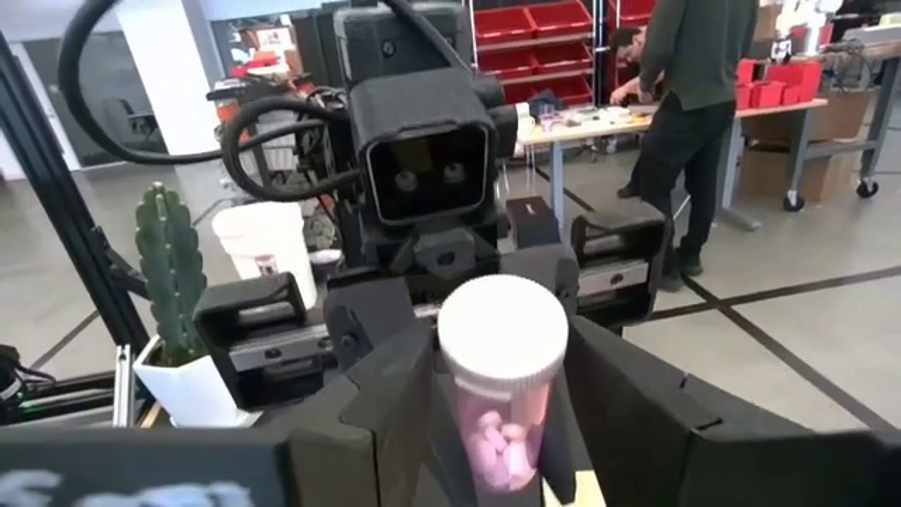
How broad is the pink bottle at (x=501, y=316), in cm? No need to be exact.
2 centimetres.
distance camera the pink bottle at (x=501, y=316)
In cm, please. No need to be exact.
10 centimetres.
